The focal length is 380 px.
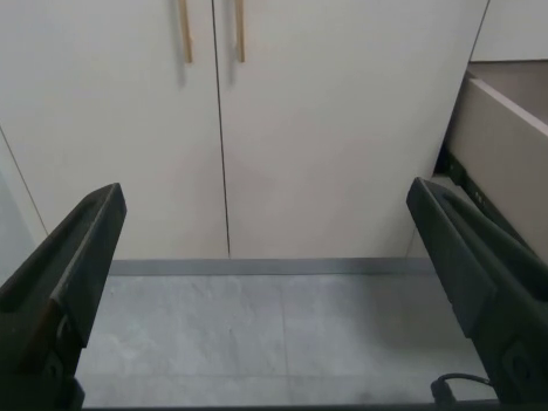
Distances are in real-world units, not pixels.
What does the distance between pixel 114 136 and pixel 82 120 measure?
0.197 ft

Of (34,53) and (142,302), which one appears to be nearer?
(34,53)

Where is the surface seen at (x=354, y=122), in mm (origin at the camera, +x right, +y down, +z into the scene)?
(143, -150, 709)

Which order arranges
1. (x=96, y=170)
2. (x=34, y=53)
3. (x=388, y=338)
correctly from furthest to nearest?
(x=388, y=338) → (x=96, y=170) → (x=34, y=53)

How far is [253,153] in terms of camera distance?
2.404 ft

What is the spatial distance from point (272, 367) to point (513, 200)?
55.1 centimetres

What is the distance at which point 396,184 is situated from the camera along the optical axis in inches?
31.53

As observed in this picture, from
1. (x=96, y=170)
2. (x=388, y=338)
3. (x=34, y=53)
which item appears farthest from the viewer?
(x=388, y=338)

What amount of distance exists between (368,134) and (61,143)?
56.9 cm

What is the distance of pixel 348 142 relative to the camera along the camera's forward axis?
28.81 inches

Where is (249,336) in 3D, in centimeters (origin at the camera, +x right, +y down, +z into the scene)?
(-5.6, 30.1, 86.9)

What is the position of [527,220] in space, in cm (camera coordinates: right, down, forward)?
(35.4, 2.2, 56.3)

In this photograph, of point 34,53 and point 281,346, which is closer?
point 34,53

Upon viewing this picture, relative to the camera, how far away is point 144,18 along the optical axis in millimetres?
567

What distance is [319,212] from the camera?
2.736 ft

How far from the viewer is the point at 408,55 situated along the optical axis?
641mm

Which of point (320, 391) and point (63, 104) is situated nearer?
point (63, 104)

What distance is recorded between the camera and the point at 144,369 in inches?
31.07

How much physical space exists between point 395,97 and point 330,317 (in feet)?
1.69

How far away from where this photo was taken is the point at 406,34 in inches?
24.42

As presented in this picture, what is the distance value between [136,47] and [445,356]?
0.88 metres

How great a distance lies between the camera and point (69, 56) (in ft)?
1.93

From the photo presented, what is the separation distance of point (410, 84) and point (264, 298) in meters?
0.58
